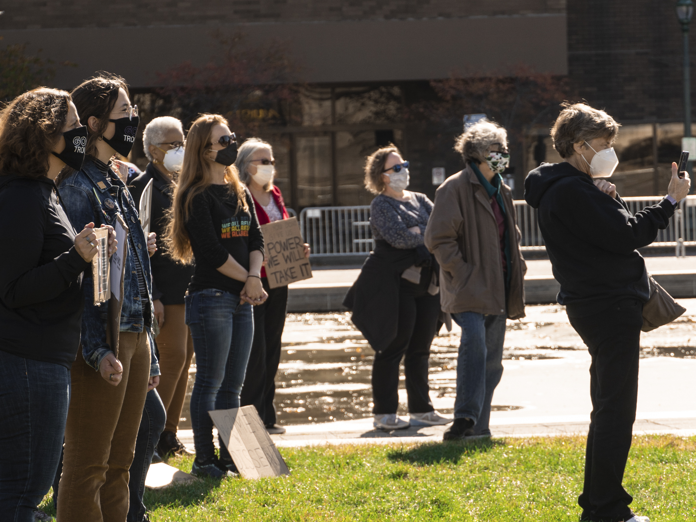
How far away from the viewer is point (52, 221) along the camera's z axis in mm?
5948

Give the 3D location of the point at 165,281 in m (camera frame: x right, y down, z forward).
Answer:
(-1.14, 0.13, 10.94)

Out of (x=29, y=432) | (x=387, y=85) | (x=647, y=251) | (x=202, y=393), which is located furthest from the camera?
(x=387, y=85)

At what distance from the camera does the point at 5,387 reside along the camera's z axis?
19.0ft

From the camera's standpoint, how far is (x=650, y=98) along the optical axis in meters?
45.4

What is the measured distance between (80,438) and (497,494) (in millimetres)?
3121

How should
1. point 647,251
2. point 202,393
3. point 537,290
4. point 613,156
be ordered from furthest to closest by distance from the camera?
point 647,251 → point 537,290 → point 202,393 → point 613,156

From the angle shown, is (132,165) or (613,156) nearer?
(613,156)

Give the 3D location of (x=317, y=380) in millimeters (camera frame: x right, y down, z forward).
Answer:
(-303, 1187, 17297)

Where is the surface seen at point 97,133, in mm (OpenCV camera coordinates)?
(-997, -508, 6948)

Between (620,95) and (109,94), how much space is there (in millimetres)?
39272

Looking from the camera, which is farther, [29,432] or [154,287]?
[154,287]

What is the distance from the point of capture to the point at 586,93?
45.2 m

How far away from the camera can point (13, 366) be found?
578 centimetres

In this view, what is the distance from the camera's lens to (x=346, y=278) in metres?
31.0

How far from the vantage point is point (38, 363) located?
584 cm

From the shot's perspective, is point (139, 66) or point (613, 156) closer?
point (613, 156)

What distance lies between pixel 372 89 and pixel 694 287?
17785 mm

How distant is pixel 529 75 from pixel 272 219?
2742cm

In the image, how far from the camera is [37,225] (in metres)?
5.77

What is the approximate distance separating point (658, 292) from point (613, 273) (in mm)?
432

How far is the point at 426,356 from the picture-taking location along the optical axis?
13454mm

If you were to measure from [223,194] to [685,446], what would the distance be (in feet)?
10.6
